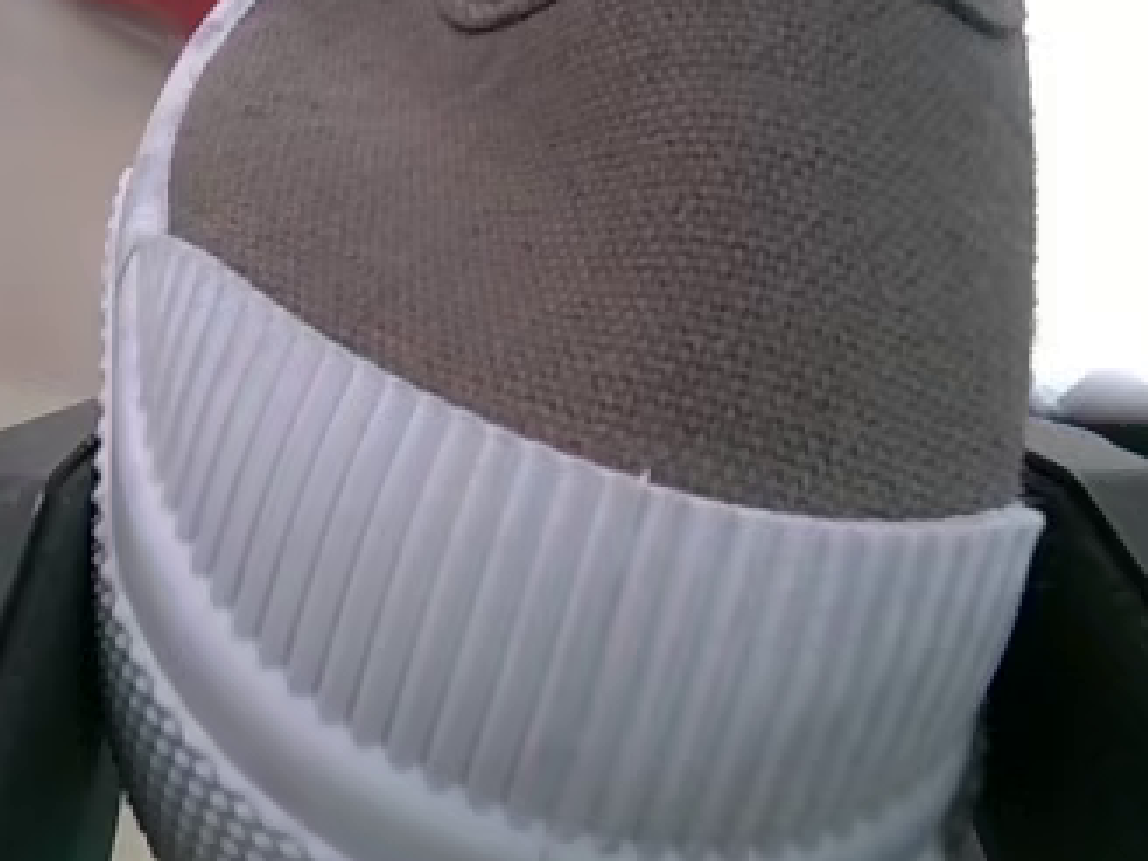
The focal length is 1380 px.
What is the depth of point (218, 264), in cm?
7.4
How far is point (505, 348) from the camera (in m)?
0.066
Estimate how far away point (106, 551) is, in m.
0.077
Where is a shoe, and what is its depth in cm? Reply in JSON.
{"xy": [572, 281], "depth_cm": 6.7}
